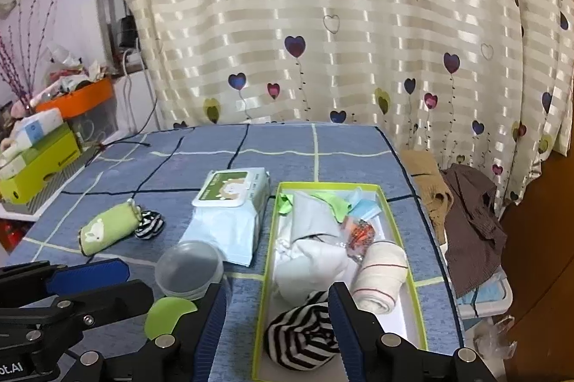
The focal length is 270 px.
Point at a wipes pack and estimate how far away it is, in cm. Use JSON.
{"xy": [231, 213], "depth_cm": 29.3}
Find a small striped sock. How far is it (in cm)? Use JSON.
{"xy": [149, 226], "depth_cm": 34.8}
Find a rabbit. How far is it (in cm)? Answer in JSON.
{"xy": [106, 228], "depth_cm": 34.1}
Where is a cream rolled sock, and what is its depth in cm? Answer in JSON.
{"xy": [380, 277], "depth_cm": 23.7}
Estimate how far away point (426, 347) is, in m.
0.187
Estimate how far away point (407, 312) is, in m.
0.238
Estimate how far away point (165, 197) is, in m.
0.436
